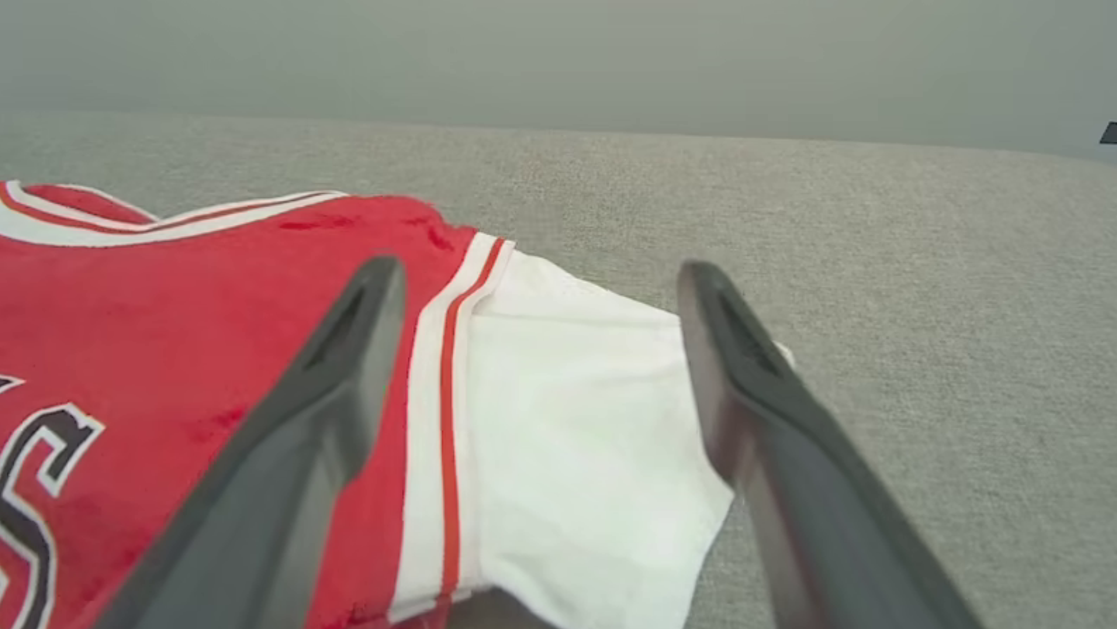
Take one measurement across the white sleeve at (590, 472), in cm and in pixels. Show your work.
Physical size ≈ 7.5 cm
Edges: (467, 426), (723, 522)
Apparent size = √((723 − 467)² + (522 − 426)²) = 273 px
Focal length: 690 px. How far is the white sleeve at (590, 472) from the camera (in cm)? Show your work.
Depth = focal length × physical size / apparent size = 690 × 7.5 / 273 = 19.0 cm
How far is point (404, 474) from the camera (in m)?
0.17
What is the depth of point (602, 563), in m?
0.17
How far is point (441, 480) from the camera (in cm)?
17.3
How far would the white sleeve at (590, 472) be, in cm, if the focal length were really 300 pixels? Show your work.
Depth = focal length × physical size / apparent size = 300 × 7.5 / 273 = 8.2 cm
